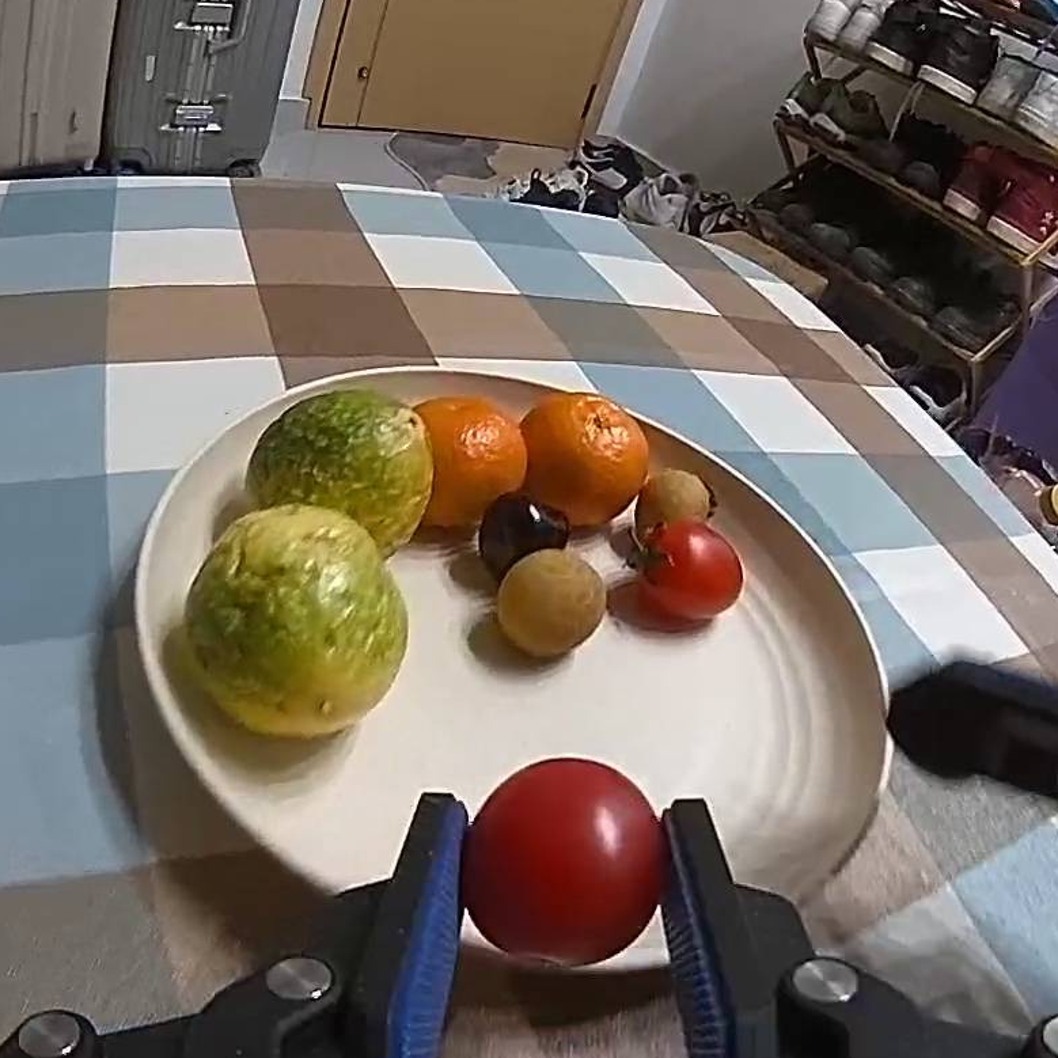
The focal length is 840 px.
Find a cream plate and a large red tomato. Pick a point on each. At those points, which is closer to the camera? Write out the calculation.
Cream plate: pixel (762, 705), depth ≈ 25.4 cm
Large red tomato: pixel (565, 861), depth ≈ 11.2 cm
Comparison: 11.2 < 25.4
Closer: large red tomato
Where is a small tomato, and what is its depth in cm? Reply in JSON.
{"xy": [690, 569], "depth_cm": 25.5}
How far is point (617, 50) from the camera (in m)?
2.323
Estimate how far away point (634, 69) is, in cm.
245.9
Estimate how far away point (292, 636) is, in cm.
16.4
